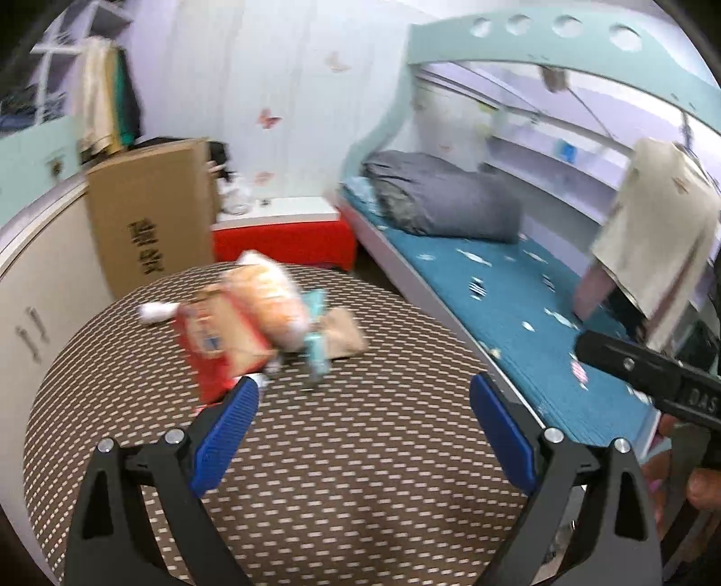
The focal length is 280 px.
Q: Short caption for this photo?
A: Gripper over a cluttered bedroom table
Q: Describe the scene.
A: A two-fingered gripper with blue pads reaches over a round, brown patterned surface holding a small pile of packages and wrappers. Behind it are a large cardboard box, a red-sided piece with a white top, and a bunk with teal bedding. Clothes hang on both sides of the room.
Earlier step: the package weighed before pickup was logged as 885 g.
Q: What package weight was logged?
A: 885 g
Q: What's the straight distance from pixel (x=236, y=433) over to the red packet at (x=216, y=347)? A rough figure will do. Don't use digits.
A: one hundred thirty-eight millimetres
Q: Looking at this photo, is the teal cover at (x=518, y=316) farther from the camera than the round brown dotted table at (x=343, y=473)?
A: yep
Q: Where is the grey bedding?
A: On the bunk, at its far end
Q: Depth estimate for the cardboard box at (x=149, y=212), please. A rough figure will do. Don't use digits.
A: six hundred ninety-one millimetres
